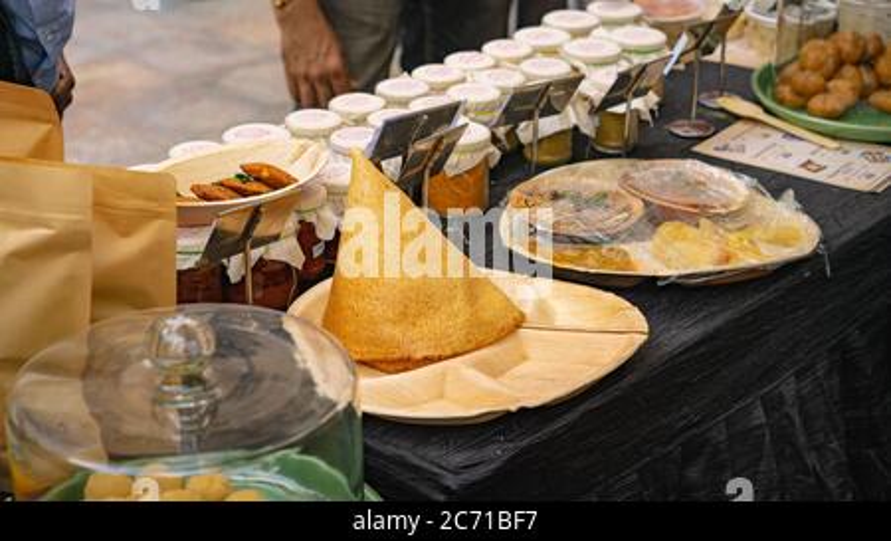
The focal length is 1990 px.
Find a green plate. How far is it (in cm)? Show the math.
Position in the image: (262, 480)
Edge pixels: (44, 496), (369, 488)
Size in pixels = √((369 - 44)² + (496 - 488)²) = 325 px
Actual size ≈ 24.6 cm
Depth = focal length · actual size / size in pixels = 1990 · 24.6 / 325 = 150.6 cm
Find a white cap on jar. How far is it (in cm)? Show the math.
Position in the image: (254, 133)
Edge pixels: (222, 135), (288, 131)
Size in pixels = √((288 - 222)² + (135 - 131)²) = 66 px
Actual size ≈ 6.5 cm
Depth = focal length · actual size / size in pixels = 1990 · 6.5 / 66 = 196.0 cm
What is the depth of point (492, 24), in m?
2.924
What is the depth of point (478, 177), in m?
2.011
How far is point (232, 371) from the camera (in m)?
1.499
